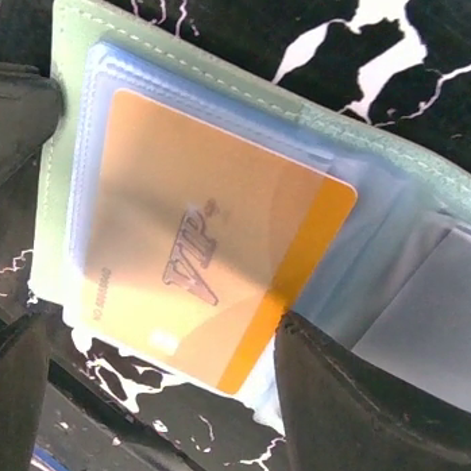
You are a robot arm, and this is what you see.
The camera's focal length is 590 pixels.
Does moving the blue strip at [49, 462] a short way to the left in the image take it farther from the card at [219, 216]? Yes
If the camera's view of one object were obstructed by the other after lining them up, which would be doing the obstructing, the card at [219, 216] or the blue strip? The card
To decrease the gap between the card at [219, 216] and the blue strip by moving only the card at [219, 216], do I sweep it left or right in the image? Left
Would the card at [219, 216] need a longer hook than the blue strip to pull it in to the camera? No
